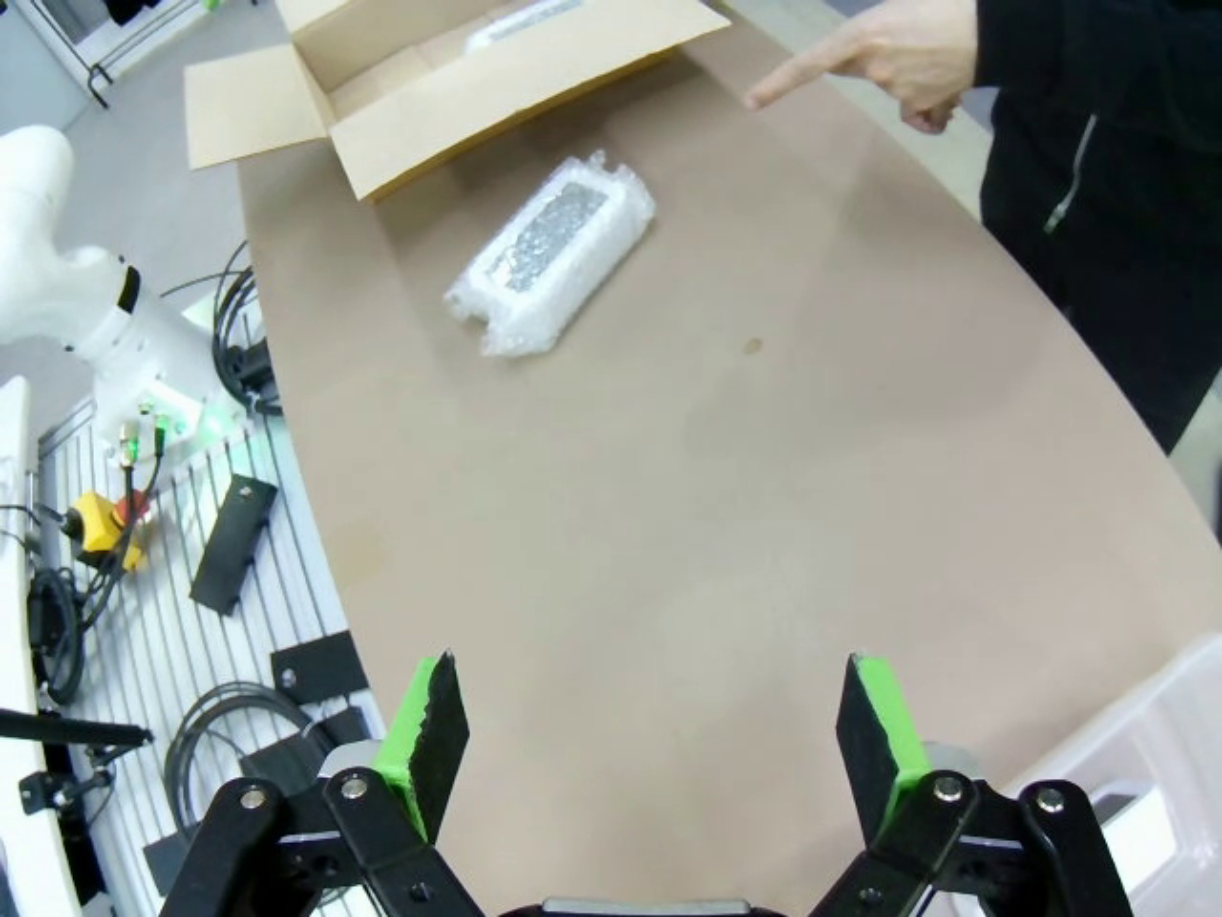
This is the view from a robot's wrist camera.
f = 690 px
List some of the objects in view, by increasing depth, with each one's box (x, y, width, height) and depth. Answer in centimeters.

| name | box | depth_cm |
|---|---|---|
| bubble-wrapped package | [447, 151, 208, 206] | 48.0 |
| black rectangular plate | [143, 833, 46, 63] | 53.6 |
| black rectangular plate | [239, 707, 130, 88] | 55.0 |
| black rectangular plate | [271, 630, 98, 75] | 58.8 |
| black rectangular plate | [191, 474, 88, 141] | 65.0 |
| open cardboard box | [185, 0, 544, 199] | 66.0 |

